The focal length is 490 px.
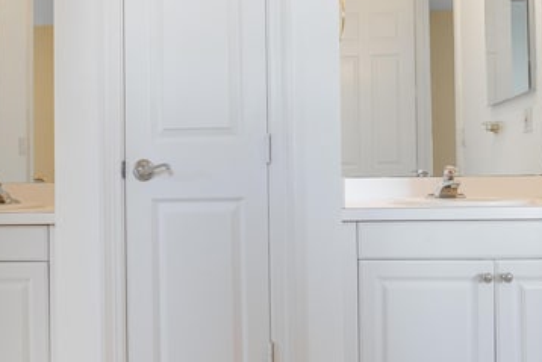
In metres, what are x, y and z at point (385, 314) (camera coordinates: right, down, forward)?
(0.36, 0.43, 1.59)

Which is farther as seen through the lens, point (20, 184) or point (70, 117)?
point (20, 184)

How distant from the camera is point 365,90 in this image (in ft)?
6.74

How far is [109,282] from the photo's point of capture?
149 cm

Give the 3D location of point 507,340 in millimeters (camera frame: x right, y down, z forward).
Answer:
(748, 503, 1590)

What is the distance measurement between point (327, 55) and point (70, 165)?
0.87m

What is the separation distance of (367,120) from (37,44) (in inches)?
56.6

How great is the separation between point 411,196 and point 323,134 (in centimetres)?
75

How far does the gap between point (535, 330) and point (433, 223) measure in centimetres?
46

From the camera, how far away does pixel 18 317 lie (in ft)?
5.22

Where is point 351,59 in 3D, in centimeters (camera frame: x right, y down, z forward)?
(33, -50, 204)

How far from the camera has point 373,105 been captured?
2.05 m

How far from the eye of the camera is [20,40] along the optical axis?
2.09 meters

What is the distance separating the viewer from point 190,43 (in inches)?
59.8

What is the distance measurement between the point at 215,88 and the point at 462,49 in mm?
1156

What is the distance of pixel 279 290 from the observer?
4.92 feet

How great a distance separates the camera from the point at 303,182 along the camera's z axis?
1.50 meters

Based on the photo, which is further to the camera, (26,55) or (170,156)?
(26,55)

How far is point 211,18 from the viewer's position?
151 centimetres

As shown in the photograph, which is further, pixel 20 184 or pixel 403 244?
pixel 20 184

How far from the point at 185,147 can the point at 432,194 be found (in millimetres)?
1083
